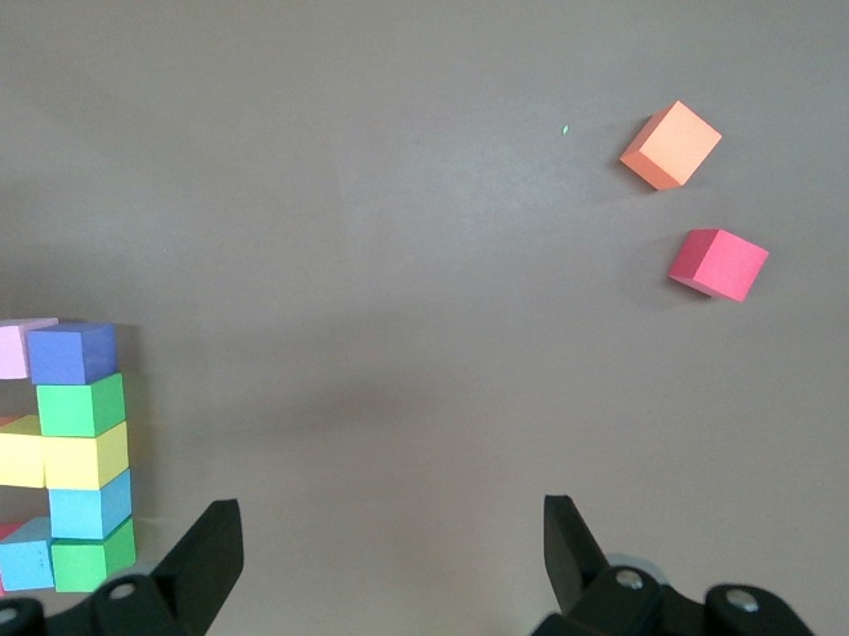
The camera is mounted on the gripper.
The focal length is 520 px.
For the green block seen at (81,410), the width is 5.6 centimeters.
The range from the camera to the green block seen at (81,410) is 55.5 centimeters.
